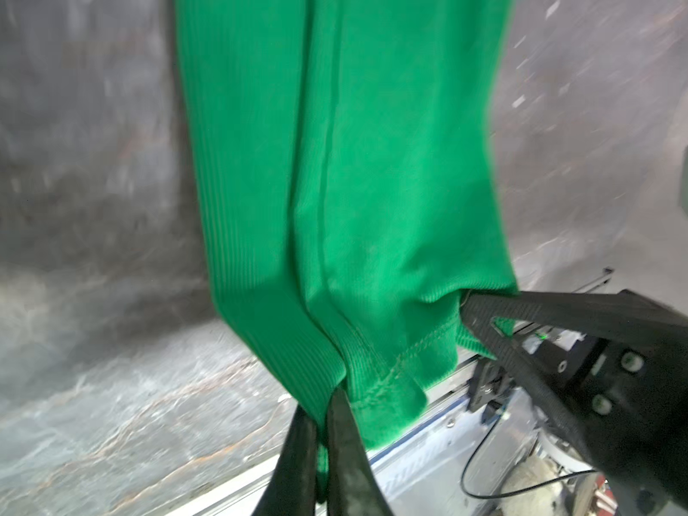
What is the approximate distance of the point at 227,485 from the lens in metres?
0.146

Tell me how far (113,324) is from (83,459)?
0.167 ft

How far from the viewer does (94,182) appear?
0.074m

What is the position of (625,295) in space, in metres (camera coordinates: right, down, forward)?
(0.128, 0.016, 0.143)

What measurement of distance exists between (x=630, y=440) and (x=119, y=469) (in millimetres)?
197

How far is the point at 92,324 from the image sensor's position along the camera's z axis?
8.6cm

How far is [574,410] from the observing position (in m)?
0.131

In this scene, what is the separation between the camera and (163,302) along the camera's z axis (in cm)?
9.6

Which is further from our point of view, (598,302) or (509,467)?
(509,467)

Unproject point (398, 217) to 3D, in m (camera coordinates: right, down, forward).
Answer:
(0.023, -0.016, 0.126)

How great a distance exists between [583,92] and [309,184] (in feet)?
0.832

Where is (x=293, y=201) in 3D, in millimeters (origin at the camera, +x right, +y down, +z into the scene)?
(-18, -19, 101)

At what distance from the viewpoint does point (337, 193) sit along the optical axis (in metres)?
0.106

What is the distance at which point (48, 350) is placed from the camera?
0.081 meters

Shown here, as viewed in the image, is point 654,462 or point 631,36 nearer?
point 654,462

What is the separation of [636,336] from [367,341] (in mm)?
104

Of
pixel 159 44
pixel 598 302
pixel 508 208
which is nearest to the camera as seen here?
pixel 159 44

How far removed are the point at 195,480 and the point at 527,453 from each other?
2.025ft

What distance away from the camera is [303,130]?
0.309 ft

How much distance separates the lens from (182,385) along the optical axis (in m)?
0.112

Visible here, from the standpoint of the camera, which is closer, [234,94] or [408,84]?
[234,94]

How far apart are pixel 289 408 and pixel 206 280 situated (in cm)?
8.8

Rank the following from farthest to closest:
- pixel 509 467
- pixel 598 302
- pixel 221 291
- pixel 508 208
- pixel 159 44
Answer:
pixel 509 467, pixel 508 208, pixel 598 302, pixel 221 291, pixel 159 44
